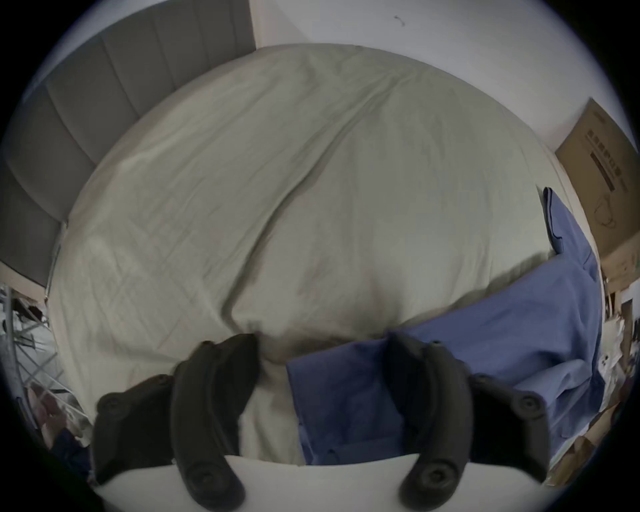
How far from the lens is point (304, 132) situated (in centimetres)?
16.1

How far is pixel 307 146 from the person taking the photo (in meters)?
0.152

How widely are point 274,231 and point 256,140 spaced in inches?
4.39

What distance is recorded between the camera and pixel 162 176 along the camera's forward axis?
154mm

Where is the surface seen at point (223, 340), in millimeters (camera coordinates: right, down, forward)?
(-58, 50, 97)

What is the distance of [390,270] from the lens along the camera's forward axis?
0.368 feet

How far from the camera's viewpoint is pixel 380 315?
0.106 metres

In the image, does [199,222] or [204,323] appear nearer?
[204,323]

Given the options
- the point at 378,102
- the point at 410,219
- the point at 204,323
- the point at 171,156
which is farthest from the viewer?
the point at 378,102

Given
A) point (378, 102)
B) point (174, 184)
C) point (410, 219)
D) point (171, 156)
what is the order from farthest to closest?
1. point (378, 102)
2. point (171, 156)
3. point (174, 184)
4. point (410, 219)

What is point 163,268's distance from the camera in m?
0.114

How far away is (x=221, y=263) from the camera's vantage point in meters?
0.114

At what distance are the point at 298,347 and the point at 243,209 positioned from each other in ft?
0.333

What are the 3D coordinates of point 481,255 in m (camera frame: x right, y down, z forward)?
(0.127, -0.001, 0.114)

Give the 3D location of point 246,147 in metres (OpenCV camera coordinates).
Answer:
(-0.071, -0.106, 0.156)

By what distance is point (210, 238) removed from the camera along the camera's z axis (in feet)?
0.398

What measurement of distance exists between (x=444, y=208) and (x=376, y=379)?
0.439 feet

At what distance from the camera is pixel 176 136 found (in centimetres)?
18.7

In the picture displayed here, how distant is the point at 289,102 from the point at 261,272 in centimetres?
22.5

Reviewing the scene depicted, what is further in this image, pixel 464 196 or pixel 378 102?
pixel 378 102

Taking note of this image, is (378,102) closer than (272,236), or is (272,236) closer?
(272,236)

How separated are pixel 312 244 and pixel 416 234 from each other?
0.072 meters

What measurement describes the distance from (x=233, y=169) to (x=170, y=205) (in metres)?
0.069
